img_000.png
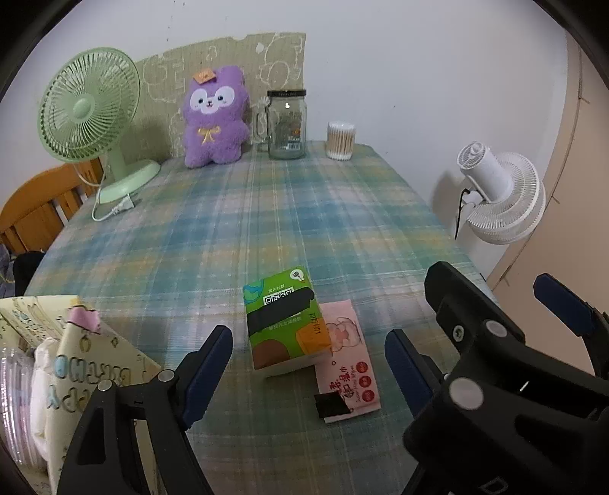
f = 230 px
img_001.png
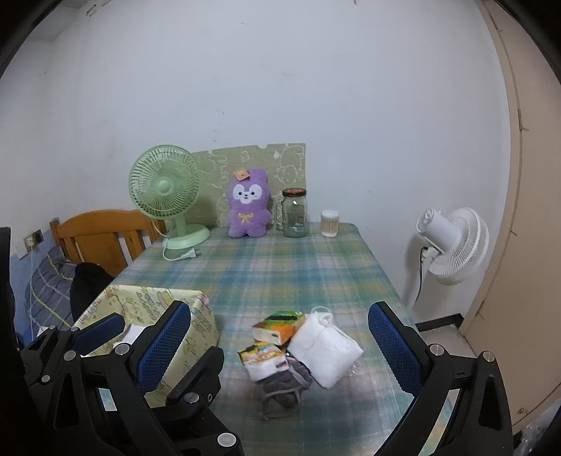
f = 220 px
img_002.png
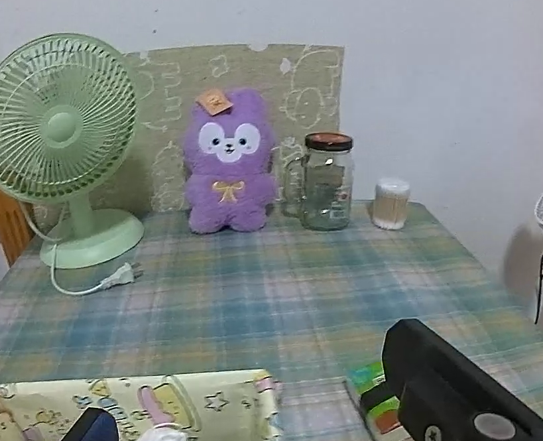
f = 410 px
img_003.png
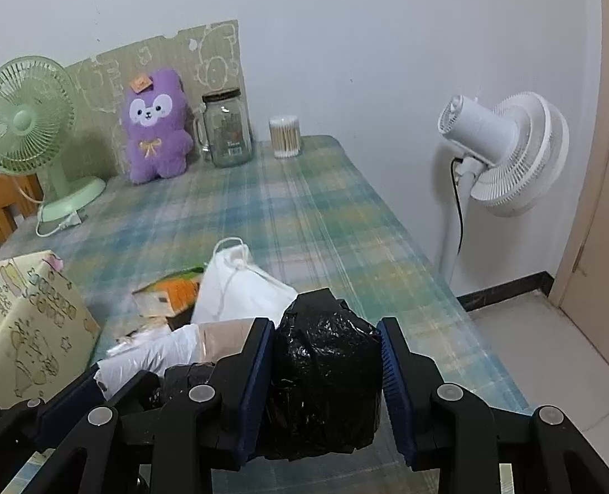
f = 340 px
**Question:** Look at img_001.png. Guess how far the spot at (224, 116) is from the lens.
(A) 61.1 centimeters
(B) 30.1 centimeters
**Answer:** (A) 61.1 centimeters

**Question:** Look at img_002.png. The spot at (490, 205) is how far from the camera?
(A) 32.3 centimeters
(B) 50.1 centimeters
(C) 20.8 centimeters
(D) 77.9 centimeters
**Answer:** (D) 77.9 centimeters

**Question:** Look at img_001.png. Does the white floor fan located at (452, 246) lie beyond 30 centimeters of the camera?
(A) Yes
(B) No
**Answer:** (A) Yes

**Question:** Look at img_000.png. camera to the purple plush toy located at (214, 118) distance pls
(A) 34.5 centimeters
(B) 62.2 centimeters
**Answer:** (A) 34.5 centimeters

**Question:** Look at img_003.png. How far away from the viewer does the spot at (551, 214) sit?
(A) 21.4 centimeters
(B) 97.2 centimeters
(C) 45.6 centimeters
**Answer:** (B) 97.2 centimeters

